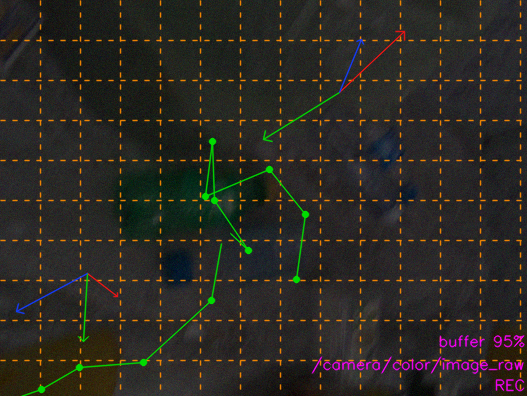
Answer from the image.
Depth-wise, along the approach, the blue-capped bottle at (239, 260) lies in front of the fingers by 224mm.
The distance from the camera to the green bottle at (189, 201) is 327mm.
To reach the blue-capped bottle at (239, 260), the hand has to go left.
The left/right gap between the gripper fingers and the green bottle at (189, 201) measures 98mm to the left.
